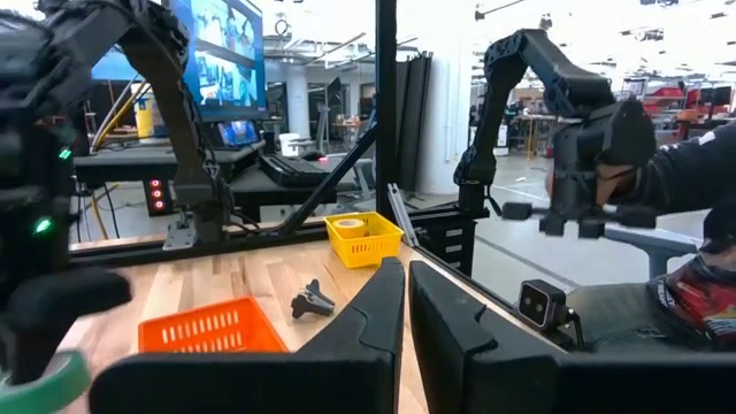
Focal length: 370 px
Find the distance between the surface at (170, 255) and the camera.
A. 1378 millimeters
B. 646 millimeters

B.

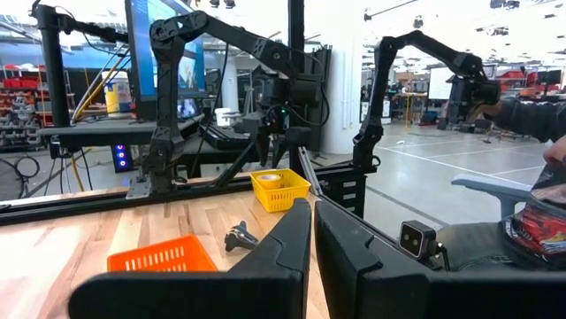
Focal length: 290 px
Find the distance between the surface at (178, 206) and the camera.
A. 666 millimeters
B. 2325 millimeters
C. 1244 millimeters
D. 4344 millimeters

A.

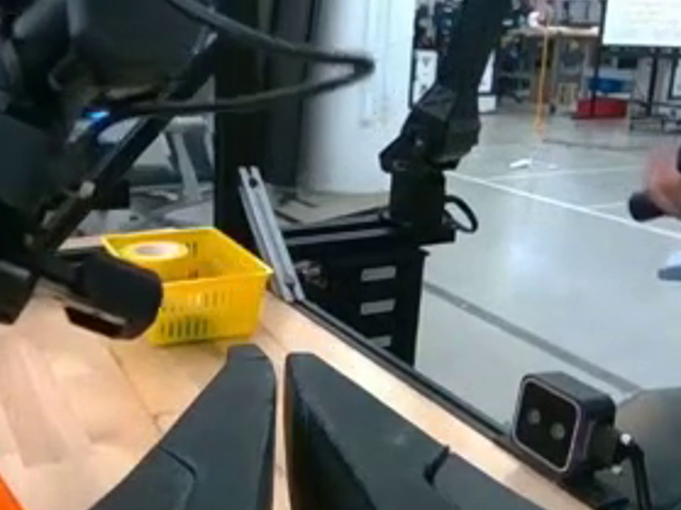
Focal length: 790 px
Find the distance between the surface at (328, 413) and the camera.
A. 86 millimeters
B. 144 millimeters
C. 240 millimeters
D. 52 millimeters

A.

